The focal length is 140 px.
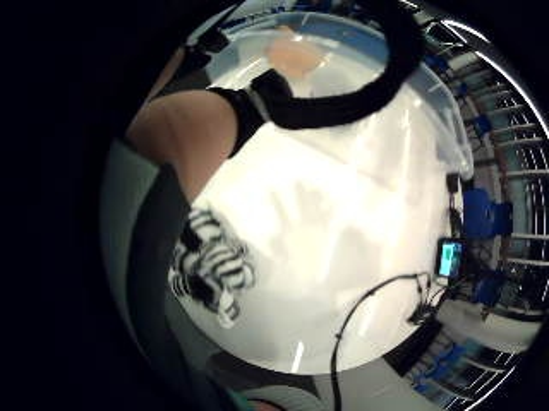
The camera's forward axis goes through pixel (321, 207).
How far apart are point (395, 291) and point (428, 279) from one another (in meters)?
0.15

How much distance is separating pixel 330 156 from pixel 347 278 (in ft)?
0.78

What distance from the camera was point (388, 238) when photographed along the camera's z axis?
0.906 feet

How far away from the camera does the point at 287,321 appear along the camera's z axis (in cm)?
20.9

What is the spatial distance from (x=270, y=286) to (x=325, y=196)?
192mm

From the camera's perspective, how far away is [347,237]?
0.830 ft

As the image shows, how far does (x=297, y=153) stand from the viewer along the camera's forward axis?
9.70 inches

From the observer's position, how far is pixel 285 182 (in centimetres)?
23.8

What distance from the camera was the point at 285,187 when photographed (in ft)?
0.78

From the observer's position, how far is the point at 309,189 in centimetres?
24.6

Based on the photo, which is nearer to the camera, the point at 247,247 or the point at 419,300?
the point at 247,247

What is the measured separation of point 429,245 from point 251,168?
48.1 cm

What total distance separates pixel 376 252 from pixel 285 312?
21.7 centimetres

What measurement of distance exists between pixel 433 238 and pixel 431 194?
13.2cm

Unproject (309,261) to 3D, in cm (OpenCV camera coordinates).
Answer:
(-2.1, 9.4, 23.2)

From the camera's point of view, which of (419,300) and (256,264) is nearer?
(256,264)

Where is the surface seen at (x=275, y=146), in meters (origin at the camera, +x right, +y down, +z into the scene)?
(-0.087, -0.114, 0.238)

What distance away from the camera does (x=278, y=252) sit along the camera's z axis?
22.2cm

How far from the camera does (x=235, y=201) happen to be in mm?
216

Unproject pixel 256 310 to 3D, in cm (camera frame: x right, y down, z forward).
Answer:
(-12.5, 19.8, 20.0)
